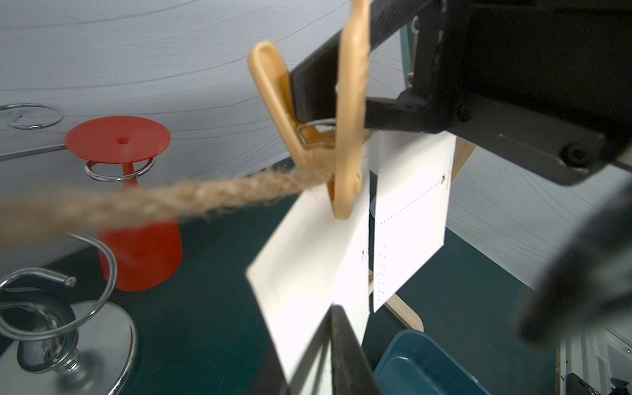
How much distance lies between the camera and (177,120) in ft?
1.384

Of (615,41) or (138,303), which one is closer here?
(615,41)

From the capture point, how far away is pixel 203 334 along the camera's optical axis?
15.92 inches

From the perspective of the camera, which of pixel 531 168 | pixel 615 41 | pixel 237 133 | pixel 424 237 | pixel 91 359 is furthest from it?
pixel 237 133

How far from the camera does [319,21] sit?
0.532 meters

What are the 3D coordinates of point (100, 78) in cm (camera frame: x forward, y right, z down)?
(30.1, -26.4, -13.8)

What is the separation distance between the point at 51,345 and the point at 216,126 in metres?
0.362

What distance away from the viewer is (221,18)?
37.1 centimetres

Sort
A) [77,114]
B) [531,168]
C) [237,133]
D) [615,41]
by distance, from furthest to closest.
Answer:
[237,133], [77,114], [531,168], [615,41]

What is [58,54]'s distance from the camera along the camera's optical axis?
10.18 inches

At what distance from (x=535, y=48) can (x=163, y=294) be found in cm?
50.9

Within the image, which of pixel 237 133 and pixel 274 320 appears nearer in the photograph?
pixel 274 320

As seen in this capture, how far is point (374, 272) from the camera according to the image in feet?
0.516

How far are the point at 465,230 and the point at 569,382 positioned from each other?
34.1 cm

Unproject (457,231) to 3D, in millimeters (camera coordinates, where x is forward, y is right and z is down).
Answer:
(761, 413, 90)

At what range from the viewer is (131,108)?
35.2cm

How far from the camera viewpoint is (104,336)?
0.352 meters

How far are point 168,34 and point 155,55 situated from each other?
3.2 cm

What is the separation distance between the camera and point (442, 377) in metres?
0.421

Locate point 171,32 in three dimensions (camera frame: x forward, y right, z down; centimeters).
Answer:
(33.1, -19.6, -21.0)

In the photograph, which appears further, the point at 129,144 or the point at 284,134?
the point at 129,144

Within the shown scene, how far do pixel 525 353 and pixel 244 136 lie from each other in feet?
2.303

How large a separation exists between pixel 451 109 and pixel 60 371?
1.569 ft
